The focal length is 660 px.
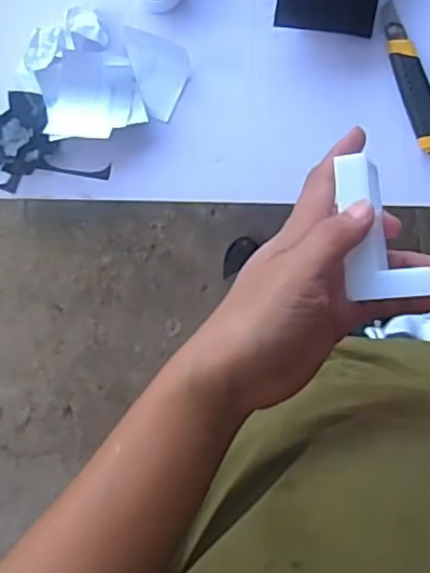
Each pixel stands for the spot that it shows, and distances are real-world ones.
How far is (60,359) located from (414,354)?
1.093m

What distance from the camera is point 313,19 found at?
25.92 inches

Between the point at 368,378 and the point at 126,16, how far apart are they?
0.477 meters

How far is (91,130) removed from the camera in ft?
2.294

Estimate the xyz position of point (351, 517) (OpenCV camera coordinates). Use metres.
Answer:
(0.064, 0.107, 0.319)

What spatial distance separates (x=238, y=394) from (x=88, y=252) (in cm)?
116.9

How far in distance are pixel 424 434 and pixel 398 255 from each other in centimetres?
10.7

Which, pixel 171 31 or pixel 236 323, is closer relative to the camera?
pixel 236 323

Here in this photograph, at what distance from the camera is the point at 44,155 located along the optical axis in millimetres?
732

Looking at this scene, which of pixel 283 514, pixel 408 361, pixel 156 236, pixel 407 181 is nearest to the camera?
pixel 283 514

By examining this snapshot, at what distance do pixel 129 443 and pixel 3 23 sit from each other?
0.574m

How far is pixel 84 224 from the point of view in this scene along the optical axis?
1479mm

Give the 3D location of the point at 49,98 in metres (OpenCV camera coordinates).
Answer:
(-0.186, -0.211, 0.724)

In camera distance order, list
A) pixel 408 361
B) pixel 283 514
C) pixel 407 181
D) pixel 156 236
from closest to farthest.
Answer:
pixel 283 514 < pixel 408 361 < pixel 407 181 < pixel 156 236

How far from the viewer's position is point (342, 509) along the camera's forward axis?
0.325 m

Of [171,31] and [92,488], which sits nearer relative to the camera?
[92,488]

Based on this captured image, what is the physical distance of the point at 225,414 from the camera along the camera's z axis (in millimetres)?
369

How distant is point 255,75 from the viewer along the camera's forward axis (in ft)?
2.314

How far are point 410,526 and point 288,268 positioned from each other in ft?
0.435

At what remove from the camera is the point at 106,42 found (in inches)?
27.91

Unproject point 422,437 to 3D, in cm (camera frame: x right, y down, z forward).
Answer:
(11.9, 8.6, 38.4)

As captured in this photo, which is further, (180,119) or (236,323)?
(180,119)

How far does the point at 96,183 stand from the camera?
731 millimetres
